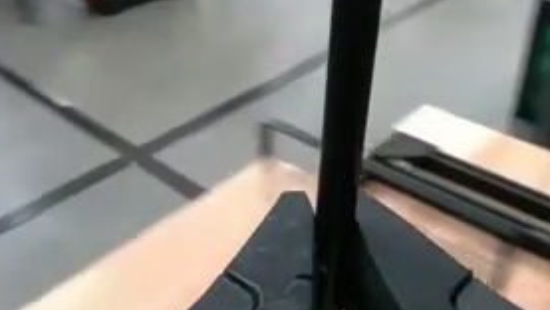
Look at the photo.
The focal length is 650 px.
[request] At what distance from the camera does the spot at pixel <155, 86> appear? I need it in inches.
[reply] 108.2 in from the camera.
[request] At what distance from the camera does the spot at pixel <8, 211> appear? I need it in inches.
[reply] 81.4 in from the camera.
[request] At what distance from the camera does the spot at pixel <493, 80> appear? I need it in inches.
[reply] 104.4 in from the camera.
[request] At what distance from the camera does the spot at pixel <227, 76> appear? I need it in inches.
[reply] 110.8 in from the camera.
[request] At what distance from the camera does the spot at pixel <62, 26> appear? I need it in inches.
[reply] 129.2 in from the camera.
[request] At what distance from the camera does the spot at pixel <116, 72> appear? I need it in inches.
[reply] 112.5 in from the camera.
